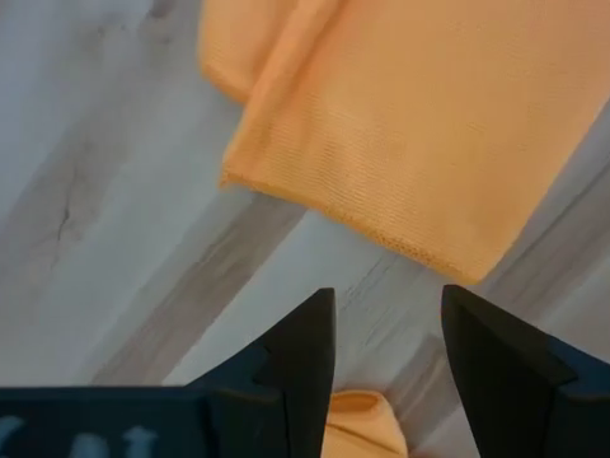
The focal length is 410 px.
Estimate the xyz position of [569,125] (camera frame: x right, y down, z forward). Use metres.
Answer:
(0.127, -0.050, 0.184)

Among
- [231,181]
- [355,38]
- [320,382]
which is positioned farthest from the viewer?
[231,181]

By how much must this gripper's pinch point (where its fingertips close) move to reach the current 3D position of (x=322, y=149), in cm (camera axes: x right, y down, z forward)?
(-1.3, -5.9, 9.4)

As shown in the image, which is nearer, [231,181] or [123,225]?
[231,181]

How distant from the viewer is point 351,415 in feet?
0.710

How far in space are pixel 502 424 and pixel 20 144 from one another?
0.277 metres

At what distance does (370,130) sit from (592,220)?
12.1 cm

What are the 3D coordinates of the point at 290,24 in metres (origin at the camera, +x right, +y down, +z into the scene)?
(-0.006, -0.095, 0.192)

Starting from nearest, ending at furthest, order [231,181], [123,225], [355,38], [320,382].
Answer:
[320,382], [355,38], [231,181], [123,225]

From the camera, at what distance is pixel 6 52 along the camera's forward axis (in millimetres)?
243

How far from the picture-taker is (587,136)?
0.189m

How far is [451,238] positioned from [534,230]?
44mm

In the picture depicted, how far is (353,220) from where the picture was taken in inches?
8.10

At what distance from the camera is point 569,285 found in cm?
19.7

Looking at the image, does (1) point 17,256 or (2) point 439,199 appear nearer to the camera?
(2) point 439,199

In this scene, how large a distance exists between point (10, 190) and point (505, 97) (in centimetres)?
27.4

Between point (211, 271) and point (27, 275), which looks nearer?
point (211, 271)

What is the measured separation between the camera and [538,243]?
0.198 metres

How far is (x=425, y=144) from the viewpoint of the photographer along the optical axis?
7.67 inches

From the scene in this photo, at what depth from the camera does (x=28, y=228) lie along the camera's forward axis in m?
0.253

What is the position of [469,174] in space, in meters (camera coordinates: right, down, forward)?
(0.080, -0.026, 0.194)

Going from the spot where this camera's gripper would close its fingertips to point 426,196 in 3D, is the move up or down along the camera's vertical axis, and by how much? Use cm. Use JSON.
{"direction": "up", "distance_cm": 3.6}

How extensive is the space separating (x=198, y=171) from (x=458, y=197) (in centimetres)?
13.7

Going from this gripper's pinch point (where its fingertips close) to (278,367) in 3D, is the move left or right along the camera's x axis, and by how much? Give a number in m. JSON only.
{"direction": "left", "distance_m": 0.026}

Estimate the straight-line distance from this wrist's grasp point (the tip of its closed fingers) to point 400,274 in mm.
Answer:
110

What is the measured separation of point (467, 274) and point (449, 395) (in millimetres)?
69

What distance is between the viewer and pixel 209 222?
0.760ft
